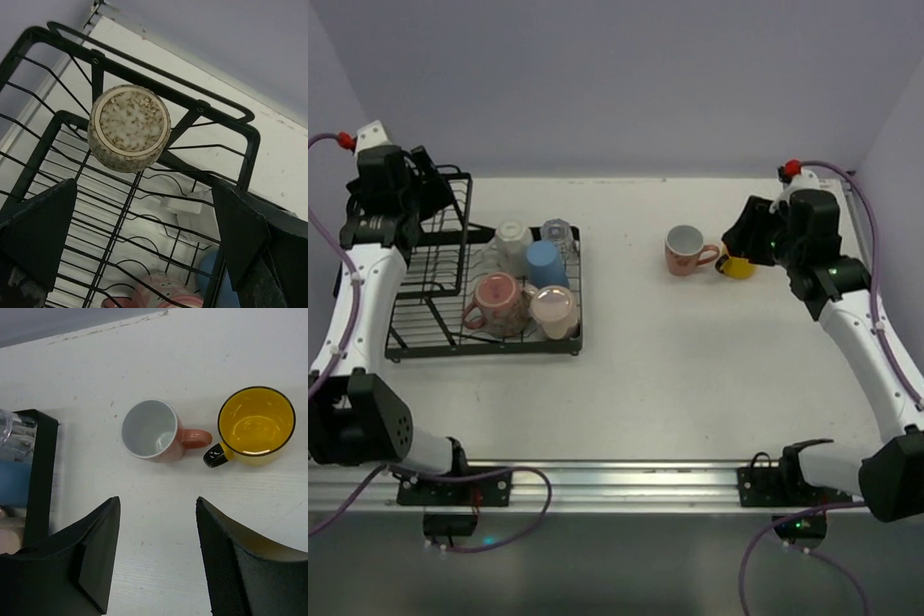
How big is the gap between the gripper tips and the upturned beige cup seen at <130, 128>? (Unit: centimetres)
7.0 cm.
I want to know how far the dish rack seen at <249, 151> is from the camera. (Unit: centimetres)
20.4 cm.
What's the horizontal offset of the dish rack seen at <249, 151> from the tool tip in this view? (Unit: centimetres)
Right: 8.5 cm.
